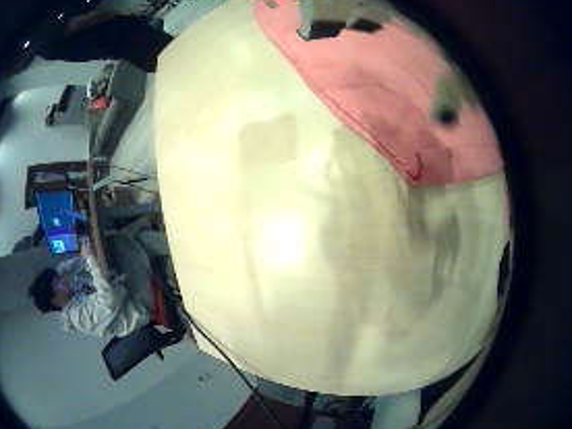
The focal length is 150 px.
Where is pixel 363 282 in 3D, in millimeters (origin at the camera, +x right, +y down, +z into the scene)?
(75, 59, 133)

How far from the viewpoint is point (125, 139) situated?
1.668 m

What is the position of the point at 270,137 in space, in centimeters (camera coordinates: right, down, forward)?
(-1.2, -7.7, 14.9)

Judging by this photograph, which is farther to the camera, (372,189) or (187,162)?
(187,162)

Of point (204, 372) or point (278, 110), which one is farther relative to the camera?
point (204, 372)

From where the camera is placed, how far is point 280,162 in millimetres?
149

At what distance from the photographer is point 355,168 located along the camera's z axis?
0.131m

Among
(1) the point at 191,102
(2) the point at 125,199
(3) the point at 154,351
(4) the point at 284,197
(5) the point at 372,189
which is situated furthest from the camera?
(2) the point at 125,199

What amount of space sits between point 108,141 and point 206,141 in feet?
13.100

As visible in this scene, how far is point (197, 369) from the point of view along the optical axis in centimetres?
92.8

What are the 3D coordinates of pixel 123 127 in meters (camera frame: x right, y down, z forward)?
(-2.823, -1.854, 1.646)

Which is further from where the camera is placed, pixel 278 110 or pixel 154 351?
pixel 154 351

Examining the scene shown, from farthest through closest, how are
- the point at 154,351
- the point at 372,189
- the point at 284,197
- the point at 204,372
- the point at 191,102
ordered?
1. the point at 204,372
2. the point at 154,351
3. the point at 191,102
4. the point at 284,197
5. the point at 372,189

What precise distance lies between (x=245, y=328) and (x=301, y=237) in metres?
0.155

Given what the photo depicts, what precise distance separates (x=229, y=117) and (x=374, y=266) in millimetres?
215

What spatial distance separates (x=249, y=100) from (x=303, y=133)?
0.249 feet

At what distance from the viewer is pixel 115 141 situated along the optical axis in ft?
5.850

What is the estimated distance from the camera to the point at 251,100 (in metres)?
0.151

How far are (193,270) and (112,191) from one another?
8.598ft

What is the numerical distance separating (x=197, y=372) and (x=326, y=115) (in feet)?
6.724

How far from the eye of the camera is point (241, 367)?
0.619 feet

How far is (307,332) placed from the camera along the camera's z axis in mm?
151

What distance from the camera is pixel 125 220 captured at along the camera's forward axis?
0.762 meters
